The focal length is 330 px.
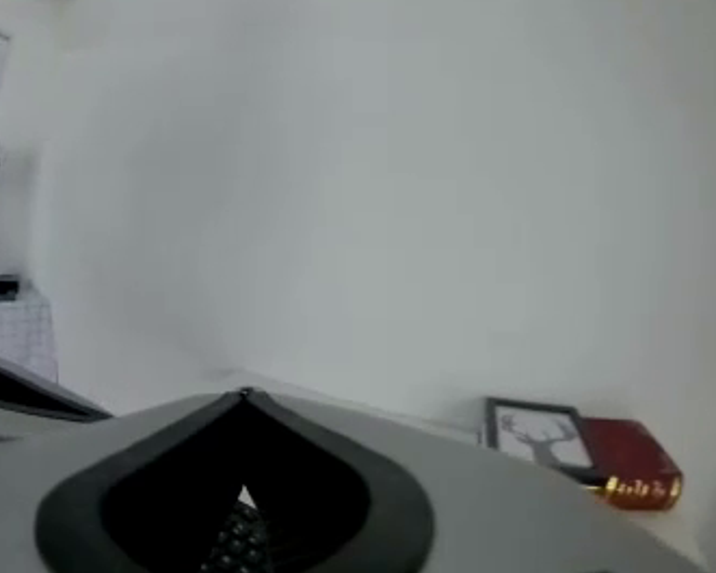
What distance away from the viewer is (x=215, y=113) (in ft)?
2.355

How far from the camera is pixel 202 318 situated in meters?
0.771

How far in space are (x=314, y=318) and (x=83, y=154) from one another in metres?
1.236

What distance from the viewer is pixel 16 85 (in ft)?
3.351

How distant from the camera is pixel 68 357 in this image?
1.075 meters

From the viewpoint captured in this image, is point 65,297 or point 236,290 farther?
point 65,297

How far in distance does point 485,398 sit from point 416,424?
125 millimetres

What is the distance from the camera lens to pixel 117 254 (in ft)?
2.920

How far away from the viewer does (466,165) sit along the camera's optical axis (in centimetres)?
55.6

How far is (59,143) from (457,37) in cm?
175.5

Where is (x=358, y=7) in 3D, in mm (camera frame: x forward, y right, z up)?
(575, 41, 594)

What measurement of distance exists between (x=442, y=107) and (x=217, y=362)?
2.461 feet

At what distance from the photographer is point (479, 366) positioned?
1.895 feet

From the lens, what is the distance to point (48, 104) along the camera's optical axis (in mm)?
1130

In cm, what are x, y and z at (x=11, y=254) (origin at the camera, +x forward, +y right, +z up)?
(120.8, -198.2, 12.1)

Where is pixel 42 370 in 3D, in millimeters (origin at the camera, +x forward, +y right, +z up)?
(1100, -1471, -488)

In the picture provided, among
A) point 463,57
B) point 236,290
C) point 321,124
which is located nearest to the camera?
point 463,57

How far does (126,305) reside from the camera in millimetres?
885

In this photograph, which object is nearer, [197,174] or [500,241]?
[500,241]

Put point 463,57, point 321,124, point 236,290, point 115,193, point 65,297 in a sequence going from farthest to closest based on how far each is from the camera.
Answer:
point 65,297 → point 115,193 → point 236,290 → point 321,124 → point 463,57

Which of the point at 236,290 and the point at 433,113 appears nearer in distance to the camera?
the point at 433,113

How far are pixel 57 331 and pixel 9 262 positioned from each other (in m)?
0.725

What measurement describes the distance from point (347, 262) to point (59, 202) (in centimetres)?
143.3
